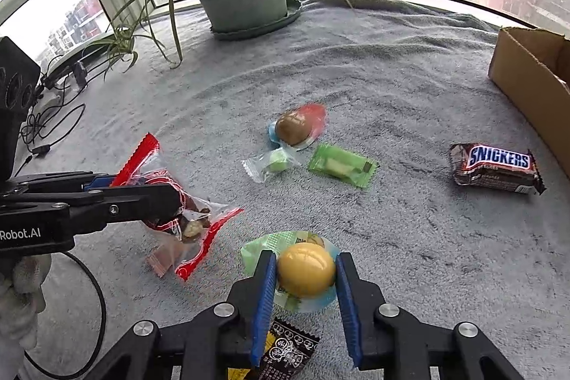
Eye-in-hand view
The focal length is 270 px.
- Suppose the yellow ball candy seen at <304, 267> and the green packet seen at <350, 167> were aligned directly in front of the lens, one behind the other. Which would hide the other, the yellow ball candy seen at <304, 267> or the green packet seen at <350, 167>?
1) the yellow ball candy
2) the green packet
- 1
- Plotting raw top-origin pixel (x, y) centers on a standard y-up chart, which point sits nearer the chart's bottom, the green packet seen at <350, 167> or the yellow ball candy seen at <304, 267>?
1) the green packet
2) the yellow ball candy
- 1
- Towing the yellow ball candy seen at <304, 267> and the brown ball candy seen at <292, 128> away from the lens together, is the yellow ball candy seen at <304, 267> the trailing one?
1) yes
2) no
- 1
